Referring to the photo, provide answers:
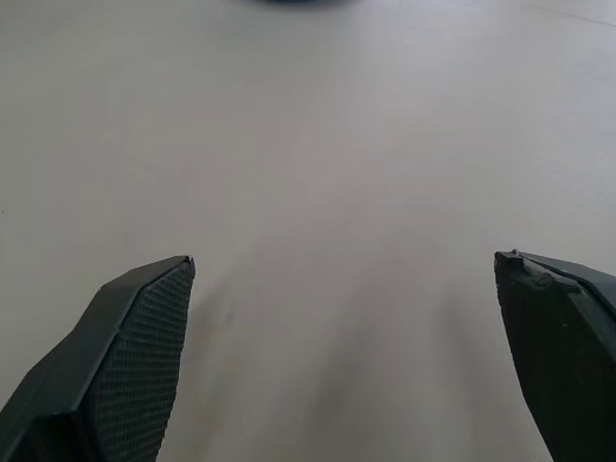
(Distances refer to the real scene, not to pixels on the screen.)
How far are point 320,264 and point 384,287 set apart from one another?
0.069 ft

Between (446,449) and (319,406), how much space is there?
0.101ft

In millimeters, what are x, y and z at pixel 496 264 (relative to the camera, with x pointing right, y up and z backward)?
(42, -8, -105)

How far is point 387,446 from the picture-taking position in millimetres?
109

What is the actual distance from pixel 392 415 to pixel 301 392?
23 millimetres

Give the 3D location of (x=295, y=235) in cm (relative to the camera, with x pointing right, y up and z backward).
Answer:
(-0.4, -0.1, -15.6)

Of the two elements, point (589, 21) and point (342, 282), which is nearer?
point (342, 282)

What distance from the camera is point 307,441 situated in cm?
11.0

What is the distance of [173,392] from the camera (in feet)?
0.290

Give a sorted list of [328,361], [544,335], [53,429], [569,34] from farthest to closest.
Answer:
1. [569,34]
2. [328,361]
3. [544,335]
4. [53,429]

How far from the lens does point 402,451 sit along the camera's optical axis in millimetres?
108

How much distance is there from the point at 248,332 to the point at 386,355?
0.038 metres

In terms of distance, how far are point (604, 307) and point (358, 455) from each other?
2.53 inches

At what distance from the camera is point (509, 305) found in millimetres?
96

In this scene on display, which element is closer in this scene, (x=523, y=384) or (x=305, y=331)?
(x=523, y=384)

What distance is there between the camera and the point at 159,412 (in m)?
0.080

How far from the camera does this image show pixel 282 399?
0.117 m

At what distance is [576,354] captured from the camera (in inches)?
2.80

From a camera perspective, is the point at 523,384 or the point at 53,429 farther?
the point at 523,384

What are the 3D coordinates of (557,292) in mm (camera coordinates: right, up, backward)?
(41, -10, -77)

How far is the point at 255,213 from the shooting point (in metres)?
0.161

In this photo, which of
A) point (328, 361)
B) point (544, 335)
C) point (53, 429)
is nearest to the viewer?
point (53, 429)

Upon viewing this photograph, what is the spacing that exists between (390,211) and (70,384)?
12.5 centimetres
